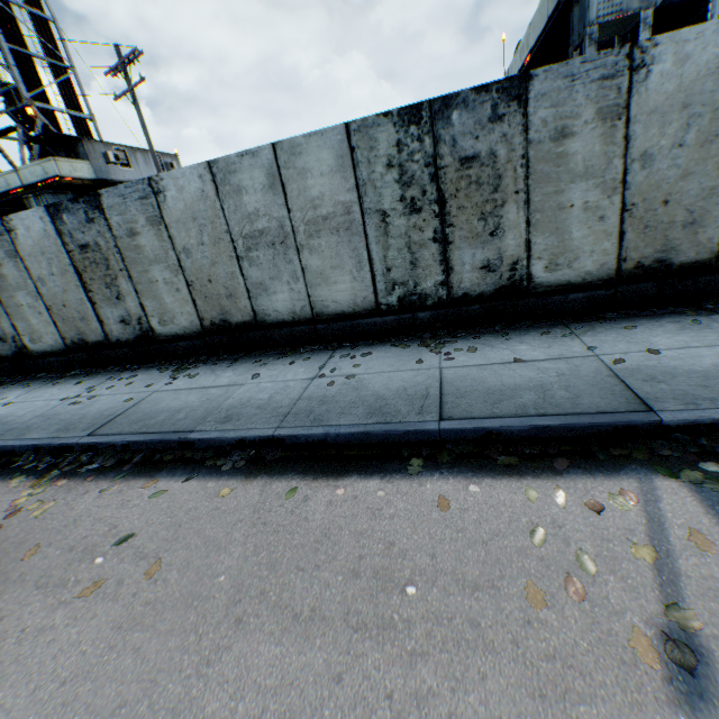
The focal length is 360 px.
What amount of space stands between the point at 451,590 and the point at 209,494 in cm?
248

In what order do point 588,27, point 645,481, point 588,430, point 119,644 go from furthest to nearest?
point 588,27 > point 588,430 > point 645,481 > point 119,644

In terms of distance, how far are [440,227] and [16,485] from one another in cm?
674

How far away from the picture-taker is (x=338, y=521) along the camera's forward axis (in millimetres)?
2969

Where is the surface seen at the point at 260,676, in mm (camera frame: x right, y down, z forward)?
(-559, 1783, 2020)

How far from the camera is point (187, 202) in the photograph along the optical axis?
6352mm

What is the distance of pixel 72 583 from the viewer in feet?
9.45

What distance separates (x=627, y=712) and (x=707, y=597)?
85 centimetres

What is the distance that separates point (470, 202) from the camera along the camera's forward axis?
543cm

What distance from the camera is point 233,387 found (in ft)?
18.7

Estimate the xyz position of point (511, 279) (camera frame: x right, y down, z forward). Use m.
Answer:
(2.42, -1.28, 5.71)

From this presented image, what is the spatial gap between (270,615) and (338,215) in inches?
212

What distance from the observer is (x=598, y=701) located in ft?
5.47

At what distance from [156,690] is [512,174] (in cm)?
646

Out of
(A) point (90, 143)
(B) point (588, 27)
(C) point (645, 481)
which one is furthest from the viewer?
(A) point (90, 143)

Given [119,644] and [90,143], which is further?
[90,143]

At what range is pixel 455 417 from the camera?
373 cm

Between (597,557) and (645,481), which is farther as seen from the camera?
(645,481)

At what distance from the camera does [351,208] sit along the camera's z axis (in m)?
5.81

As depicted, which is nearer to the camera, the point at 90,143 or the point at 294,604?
the point at 294,604

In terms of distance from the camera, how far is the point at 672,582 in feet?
6.82

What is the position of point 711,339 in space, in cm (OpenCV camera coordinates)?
(417, -23, 426)

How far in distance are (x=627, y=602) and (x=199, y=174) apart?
7415 millimetres
